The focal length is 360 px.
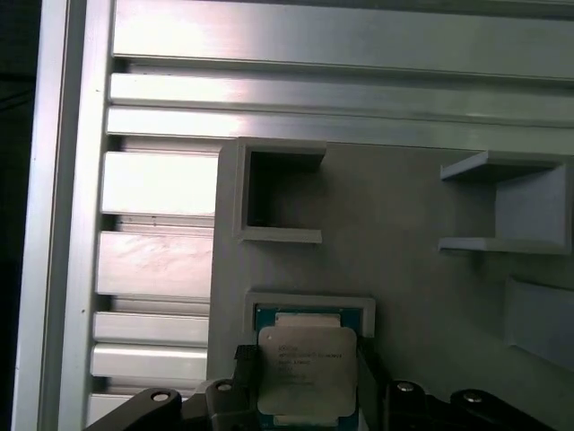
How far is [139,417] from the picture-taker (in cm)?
9.3

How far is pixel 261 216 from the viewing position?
16.9 cm

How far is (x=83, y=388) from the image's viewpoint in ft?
0.570

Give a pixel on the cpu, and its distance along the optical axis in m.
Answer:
(307, 368), 0.150 m

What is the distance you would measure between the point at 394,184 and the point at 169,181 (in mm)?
110

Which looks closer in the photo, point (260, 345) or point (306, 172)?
point (260, 345)

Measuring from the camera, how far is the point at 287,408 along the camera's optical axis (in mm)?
151

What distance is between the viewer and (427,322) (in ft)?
0.554

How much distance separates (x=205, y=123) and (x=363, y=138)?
0.262 feet

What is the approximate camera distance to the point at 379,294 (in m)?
0.169

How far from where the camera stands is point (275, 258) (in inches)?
6.67

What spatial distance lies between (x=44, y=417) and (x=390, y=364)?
171 mm

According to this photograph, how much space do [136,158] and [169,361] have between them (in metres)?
0.102

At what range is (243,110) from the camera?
0.590ft

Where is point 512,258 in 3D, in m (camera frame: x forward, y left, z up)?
(0.170, -0.110, -0.019)

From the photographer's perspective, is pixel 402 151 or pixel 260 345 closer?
pixel 260 345

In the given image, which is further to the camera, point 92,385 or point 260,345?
point 92,385

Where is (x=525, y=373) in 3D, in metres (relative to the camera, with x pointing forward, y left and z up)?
(0.169, -0.115, -0.074)
